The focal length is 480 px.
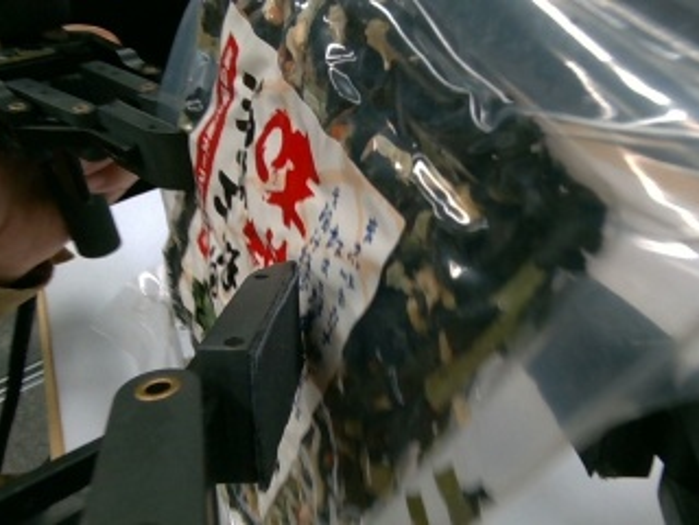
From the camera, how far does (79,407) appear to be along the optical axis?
1.106 feet

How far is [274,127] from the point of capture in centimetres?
13.6

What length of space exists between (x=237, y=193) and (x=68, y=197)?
14.4cm

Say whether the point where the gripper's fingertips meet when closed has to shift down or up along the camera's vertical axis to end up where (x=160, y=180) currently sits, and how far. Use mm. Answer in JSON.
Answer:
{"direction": "up", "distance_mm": 37}

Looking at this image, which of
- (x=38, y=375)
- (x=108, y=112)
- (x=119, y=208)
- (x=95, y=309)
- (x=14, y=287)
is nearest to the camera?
(x=108, y=112)

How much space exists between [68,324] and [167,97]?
296mm

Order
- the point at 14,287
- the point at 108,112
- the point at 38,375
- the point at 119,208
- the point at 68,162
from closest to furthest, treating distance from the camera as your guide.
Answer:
1. the point at 108,112
2. the point at 68,162
3. the point at 14,287
4. the point at 119,208
5. the point at 38,375

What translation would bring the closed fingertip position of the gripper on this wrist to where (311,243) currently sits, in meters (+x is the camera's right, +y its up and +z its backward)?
(-0.025, 0.012, -0.015)

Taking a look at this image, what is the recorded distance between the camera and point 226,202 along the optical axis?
0.526 feet

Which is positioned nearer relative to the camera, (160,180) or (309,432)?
(309,432)

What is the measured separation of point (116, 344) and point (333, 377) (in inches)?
12.36

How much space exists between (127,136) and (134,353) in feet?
0.777

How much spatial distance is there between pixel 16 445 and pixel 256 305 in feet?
4.391

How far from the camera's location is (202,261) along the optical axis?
181 millimetres

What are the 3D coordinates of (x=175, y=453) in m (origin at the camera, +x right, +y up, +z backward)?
(-0.020, -0.022, -0.056)

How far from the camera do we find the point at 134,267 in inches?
17.68

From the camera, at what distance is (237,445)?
0.074 m

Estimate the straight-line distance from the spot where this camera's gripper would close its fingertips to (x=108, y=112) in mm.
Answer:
137

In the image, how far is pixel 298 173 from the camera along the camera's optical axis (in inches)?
5.11

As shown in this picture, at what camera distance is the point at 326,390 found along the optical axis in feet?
0.407

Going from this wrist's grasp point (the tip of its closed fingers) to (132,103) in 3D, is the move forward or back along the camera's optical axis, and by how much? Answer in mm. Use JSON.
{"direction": "forward", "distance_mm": 94}

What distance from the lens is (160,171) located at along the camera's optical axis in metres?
0.176

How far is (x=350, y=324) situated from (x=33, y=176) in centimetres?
20.6

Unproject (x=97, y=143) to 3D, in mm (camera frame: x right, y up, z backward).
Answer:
(-95, 45, -185)

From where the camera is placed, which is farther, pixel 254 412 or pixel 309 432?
pixel 309 432

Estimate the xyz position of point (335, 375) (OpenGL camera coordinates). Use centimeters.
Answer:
(-0.3, -2.8, -11.8)

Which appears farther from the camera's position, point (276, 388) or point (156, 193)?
point (156, 193)
